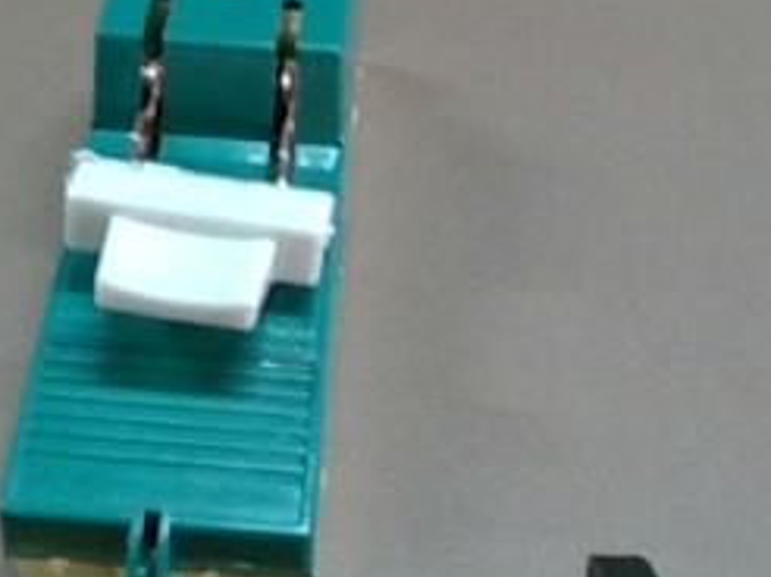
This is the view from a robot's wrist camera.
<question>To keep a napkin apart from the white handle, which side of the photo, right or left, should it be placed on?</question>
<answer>right</answer>
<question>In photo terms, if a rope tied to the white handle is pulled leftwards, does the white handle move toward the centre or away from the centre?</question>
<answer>away from the centre</answer>
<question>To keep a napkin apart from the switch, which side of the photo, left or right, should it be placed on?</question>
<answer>right</answer>
